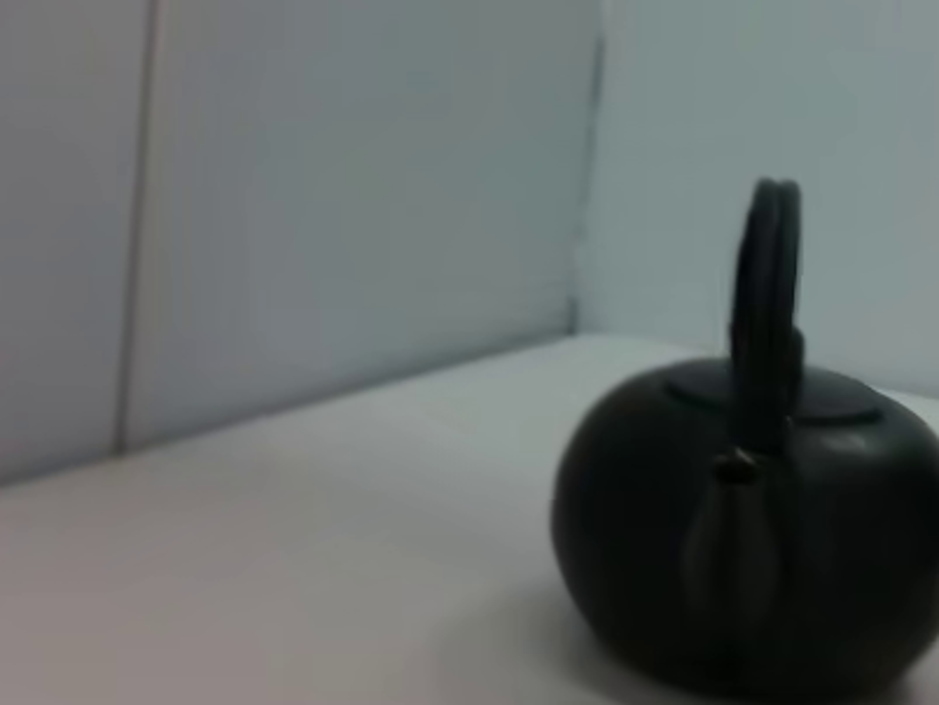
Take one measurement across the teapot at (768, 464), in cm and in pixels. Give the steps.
Actual size: about 11.5 cm
Opposite edges: (564, 580), (885, 399)
Size in the image = sqrt((885 - 564)^2 + (580 - 399)^2) = 369 px
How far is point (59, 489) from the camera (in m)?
0.578
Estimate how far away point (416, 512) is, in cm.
58.3
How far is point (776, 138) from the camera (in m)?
0.912
